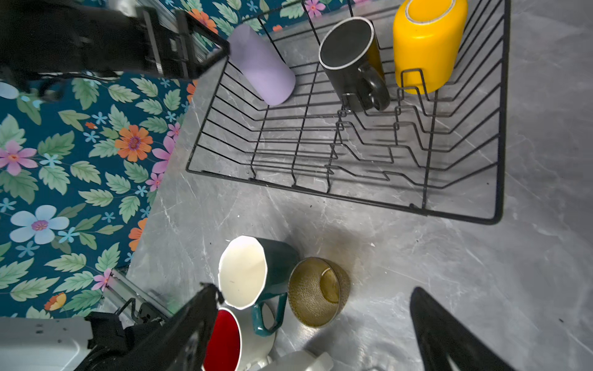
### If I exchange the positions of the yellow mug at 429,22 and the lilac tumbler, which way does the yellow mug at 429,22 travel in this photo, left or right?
left

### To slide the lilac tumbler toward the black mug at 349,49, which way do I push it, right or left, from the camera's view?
right

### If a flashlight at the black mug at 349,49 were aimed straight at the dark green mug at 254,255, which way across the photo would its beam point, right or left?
left

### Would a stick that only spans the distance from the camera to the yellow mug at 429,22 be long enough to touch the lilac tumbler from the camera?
no

